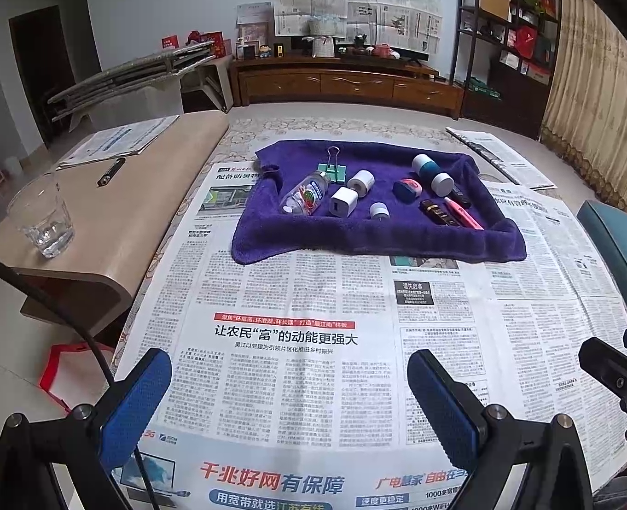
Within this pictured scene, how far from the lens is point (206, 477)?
0.16 m

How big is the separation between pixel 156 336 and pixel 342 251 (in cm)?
22.3

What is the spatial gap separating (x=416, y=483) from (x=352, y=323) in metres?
0.16

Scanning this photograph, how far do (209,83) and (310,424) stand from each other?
7.433ft

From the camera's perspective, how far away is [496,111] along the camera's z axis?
1.94 m

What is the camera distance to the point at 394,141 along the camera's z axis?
550 millimetres

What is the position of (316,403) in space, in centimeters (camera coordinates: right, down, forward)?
(0.4, 12.0, 20.8)

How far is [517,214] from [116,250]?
603 mm

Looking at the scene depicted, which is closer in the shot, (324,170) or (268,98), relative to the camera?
(324,170)

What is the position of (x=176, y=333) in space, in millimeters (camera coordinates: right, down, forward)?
(-133, 76, 246)

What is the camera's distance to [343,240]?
0.31m

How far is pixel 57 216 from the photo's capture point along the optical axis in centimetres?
23.9

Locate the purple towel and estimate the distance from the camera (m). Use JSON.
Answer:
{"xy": [331, 237], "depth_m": 0.313}

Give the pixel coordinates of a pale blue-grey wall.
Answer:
(184, 0)

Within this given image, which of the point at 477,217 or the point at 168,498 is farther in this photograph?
the point at 477,217

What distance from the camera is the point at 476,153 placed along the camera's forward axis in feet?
1.82

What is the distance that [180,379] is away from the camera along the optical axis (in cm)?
21.5

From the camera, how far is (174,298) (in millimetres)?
273
